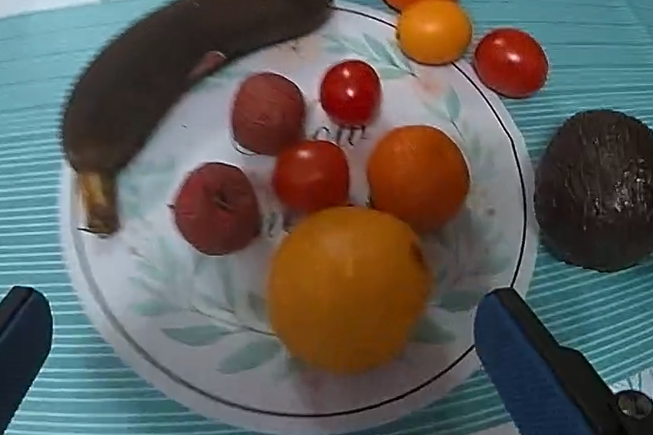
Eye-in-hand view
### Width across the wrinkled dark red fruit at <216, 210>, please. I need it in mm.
Approximately 29 mm.

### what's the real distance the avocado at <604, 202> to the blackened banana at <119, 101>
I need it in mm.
Straight line: 185 mm.

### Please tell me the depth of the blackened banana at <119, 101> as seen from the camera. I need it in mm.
Approximately 196 mm.

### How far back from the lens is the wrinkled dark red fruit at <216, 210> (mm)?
172 mm, roughly.

